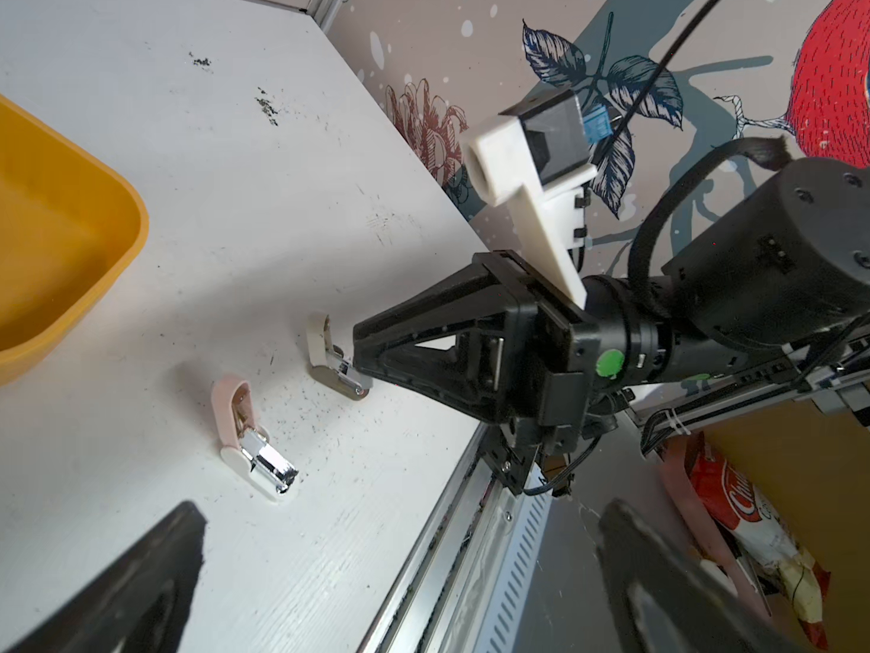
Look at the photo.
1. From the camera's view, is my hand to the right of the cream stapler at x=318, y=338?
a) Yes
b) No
a
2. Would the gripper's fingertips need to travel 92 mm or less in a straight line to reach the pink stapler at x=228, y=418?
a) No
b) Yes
a
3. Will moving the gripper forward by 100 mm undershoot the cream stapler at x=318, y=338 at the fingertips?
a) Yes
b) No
a
